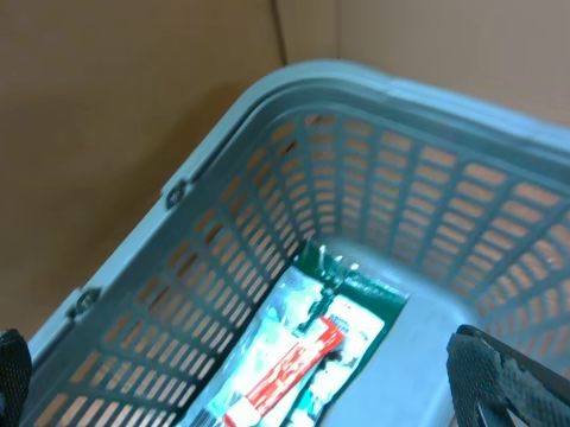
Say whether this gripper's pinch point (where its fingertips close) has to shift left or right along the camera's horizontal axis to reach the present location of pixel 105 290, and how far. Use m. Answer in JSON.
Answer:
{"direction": "left", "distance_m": 0.112}

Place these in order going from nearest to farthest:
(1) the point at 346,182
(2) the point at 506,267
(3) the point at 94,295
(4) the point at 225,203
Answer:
(3) the point at 94,295, (4) the point at 225,203, (2) the point at 506,267, (1) the point at 346,182

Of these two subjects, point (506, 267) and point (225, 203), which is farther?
point (506, 267)

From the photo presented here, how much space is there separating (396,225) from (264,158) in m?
0.161

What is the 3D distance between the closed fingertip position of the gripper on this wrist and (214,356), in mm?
362

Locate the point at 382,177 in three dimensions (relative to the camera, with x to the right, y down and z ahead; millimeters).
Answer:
(87, -33, 359)

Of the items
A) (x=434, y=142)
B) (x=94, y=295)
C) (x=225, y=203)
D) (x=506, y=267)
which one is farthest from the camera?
(x=506, y=267)

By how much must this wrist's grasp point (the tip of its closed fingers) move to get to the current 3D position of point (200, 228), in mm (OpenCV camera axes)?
(-59, -22, 212)

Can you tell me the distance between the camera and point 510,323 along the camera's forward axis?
1.202 ft

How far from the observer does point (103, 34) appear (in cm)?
29.7

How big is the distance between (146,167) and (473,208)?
12.07 inches

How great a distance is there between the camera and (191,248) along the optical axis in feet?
1.016

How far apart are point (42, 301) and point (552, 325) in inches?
17.20

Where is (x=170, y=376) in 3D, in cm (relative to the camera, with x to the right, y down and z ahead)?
(-11.4, 16.2, 37.1)

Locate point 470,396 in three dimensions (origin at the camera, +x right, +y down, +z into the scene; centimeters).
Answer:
(3.8, 3.8, 8.3)

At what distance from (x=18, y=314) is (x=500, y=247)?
17.22 inches

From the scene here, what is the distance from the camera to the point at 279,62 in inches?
19.84

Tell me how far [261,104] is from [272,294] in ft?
0.825

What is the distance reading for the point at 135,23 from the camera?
316mm

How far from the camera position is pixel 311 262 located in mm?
484

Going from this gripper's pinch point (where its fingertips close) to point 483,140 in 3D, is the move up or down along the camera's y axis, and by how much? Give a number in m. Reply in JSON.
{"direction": "up", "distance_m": 0.082}

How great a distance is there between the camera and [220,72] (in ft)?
1.394

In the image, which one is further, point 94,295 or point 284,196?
point 284,196

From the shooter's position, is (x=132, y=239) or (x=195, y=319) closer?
(x=132, y=239)

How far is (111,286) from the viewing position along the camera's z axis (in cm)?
25.4

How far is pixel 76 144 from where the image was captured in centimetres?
31.7

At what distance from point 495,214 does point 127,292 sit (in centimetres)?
28.8
